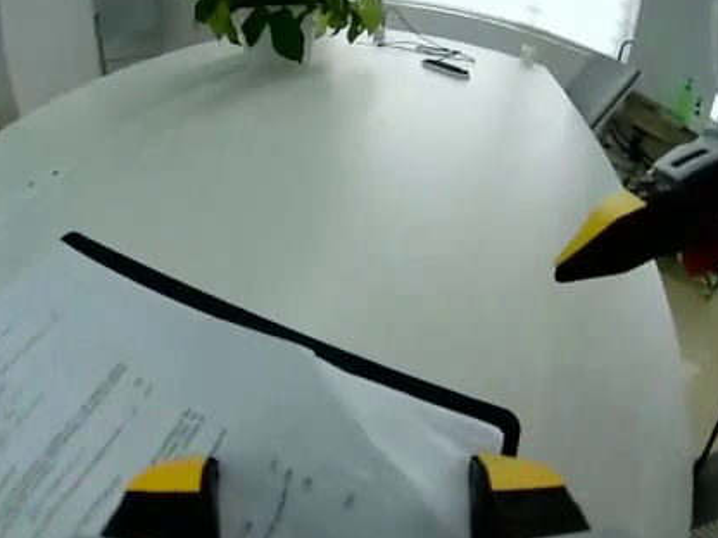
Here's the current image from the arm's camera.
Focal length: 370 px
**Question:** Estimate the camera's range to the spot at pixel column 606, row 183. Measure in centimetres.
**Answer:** 36.2 cm

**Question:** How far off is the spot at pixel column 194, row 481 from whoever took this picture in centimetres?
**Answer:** 8.2 cm

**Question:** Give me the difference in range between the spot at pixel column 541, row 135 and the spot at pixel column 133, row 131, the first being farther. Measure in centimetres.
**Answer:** 8.2 cm

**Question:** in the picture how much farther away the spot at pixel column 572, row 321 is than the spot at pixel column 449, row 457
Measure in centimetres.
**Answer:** 7.3 cm

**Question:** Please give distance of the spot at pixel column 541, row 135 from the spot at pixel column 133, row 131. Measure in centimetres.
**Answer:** 53.6 cm

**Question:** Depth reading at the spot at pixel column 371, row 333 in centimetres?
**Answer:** 17.5 cm

